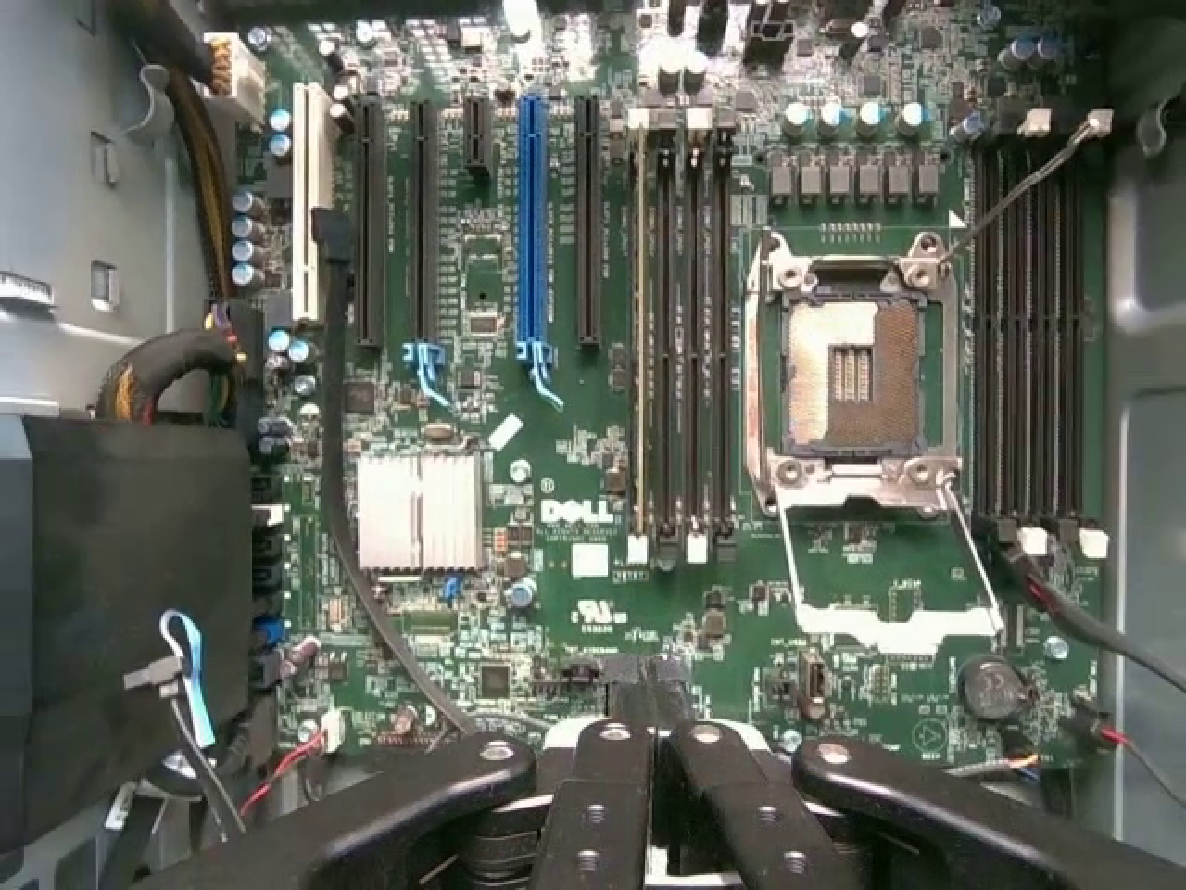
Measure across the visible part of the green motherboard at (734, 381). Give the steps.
Actual size ≈ 27.9 cm
Edge pixels: (347, 381), (1101, 381)
Size in the image = 1101 − 347 = 754 px
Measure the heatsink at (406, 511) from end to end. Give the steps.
Actual size ≈ 4.5 cm
Edge pixels: (358, 511), (480, 511)
Size in the image = 480 − 358 = 122 px
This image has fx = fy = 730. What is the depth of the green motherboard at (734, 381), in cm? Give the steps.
Distance = focal length × actual size ÷ size in the image = 730 × 27.9 ÷ 754 = 27.0 cm
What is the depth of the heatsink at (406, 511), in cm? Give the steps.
Distance = focal length × actual size ÷ size in the image = 730 × 4.5 ÷ 122 = 26.9 cm
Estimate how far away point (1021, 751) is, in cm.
26.4
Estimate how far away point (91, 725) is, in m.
0.181
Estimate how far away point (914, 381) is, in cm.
26.4
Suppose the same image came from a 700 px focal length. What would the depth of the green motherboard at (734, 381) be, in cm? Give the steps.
Distance = focal length × actual size ÷ size in the image = 700 × 27.9 ÷ 754 = 25.9 cm
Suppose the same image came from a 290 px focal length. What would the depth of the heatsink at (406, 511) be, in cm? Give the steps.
Distance = focal length × actual size ÷ size in the image = 290 × 4.5 ÷ 122 = 10.7 cm
